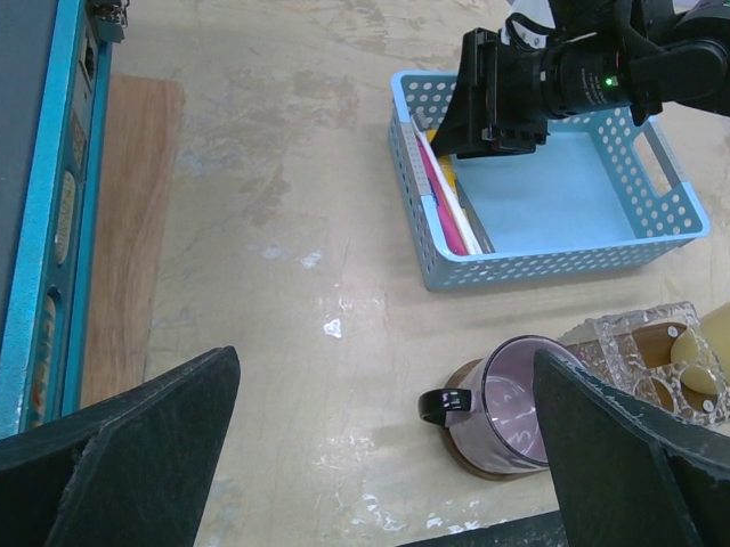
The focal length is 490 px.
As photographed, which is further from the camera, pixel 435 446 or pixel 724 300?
pixel 724 300

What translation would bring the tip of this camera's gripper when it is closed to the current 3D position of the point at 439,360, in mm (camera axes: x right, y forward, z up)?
(62, 296, -54)

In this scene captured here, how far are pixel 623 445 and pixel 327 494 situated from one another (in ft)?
1.113

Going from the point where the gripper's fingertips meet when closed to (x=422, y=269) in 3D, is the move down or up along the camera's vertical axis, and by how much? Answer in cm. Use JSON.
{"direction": "up", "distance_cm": 2.9}

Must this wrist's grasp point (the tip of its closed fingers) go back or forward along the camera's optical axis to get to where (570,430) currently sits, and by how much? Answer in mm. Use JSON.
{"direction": "back", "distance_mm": 40}

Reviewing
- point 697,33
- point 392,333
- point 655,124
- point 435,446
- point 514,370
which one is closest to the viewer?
point 697,33

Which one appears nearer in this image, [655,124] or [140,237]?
[140,237]

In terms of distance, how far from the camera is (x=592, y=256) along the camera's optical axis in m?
0.442

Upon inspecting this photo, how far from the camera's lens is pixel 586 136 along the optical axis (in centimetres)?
60.0

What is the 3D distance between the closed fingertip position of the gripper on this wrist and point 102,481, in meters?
0.081

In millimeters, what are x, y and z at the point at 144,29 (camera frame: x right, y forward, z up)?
(-237, 552, 265)

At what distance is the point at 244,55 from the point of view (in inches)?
22.11

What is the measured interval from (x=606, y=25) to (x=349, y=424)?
14.05 inches

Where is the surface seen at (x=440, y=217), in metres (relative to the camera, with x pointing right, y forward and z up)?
(0.073, 0.464, 0.053)

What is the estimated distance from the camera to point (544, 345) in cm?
34.8

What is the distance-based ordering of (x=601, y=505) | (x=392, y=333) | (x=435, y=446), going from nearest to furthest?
(x=601, y=505), (x=435, y=446), (x=392, y=333)

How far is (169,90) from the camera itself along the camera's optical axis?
51.1 cm

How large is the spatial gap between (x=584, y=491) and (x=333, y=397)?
32.8 centimetres

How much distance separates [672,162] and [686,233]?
77 millimetres

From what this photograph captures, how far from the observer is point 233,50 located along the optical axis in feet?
1.842

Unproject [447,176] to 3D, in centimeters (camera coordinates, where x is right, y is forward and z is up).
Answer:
(8.6, 50.2, 10.0)

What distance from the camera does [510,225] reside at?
1.706 ft

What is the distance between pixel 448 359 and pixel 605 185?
1.016 ft

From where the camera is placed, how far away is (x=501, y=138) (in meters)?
0.425

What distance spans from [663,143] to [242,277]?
458 millimetres

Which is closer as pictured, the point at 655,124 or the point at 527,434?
the point at 527,434

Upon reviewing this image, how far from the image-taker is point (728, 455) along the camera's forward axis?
6.6 cm
